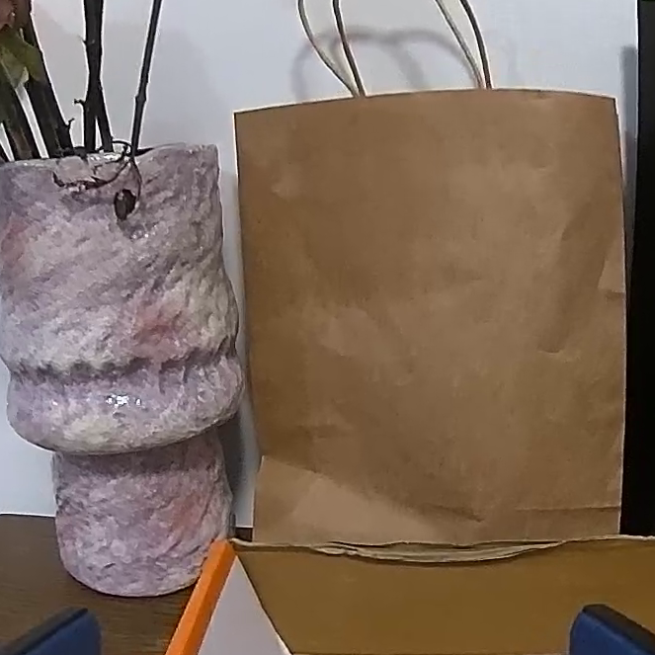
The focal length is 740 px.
> Looking at this photo directly, which side of the picture is the purple vase on, left or right?
A) right
B) left
B)
> Does the orange-edged cardboard box seen at [549, 592] come before or after the image centre in a left-to-right scan?
A) before
B) after
B)
